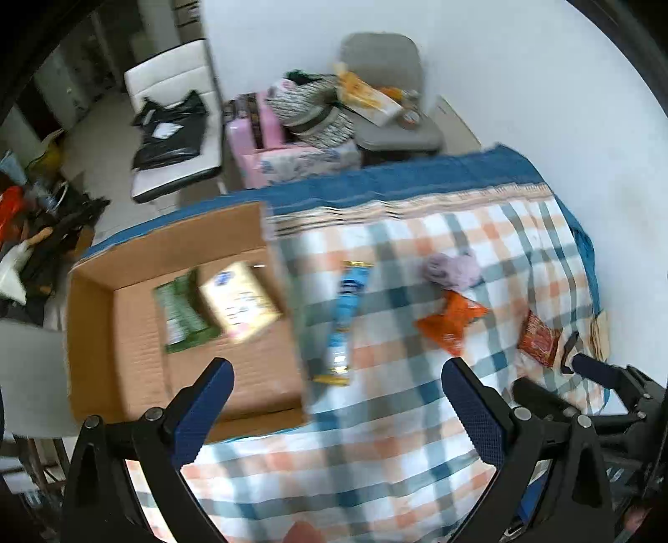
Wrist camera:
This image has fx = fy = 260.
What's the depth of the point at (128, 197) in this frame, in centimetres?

I'd say 121.2 centimetres.

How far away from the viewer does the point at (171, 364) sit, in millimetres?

I'd estimate 298 millimetres.

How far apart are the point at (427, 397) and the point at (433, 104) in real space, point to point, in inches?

Estimated: 46.5 inches.

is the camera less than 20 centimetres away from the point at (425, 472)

no

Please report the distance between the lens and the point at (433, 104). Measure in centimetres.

Estimated at 89.5 centimetres.

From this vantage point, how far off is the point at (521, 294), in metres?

Roughly 0.362 metres from the viewpoint.

